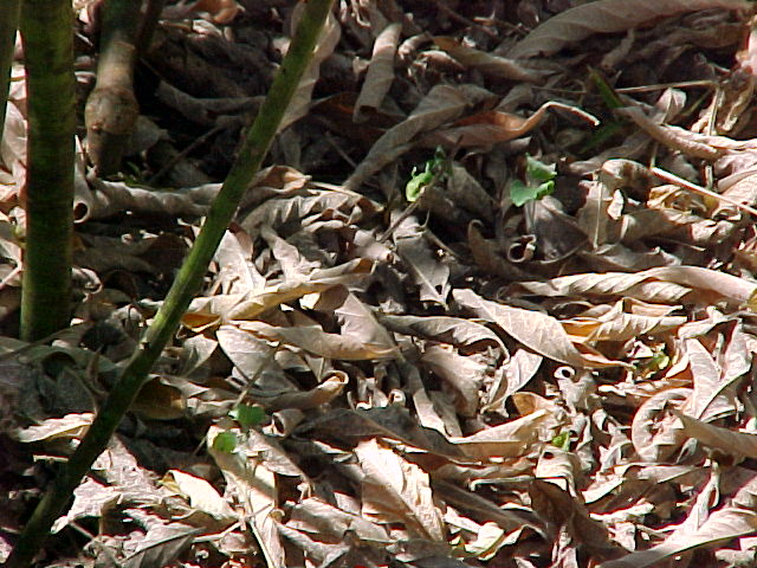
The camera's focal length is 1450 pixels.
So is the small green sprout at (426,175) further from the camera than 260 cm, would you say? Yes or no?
no

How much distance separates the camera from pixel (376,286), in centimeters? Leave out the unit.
108.0

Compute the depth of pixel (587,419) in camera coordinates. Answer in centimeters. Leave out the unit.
103.2

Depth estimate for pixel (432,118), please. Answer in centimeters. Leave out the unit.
115.6

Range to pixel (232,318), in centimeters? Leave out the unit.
101.0

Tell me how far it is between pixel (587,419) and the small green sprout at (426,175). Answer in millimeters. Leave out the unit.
225

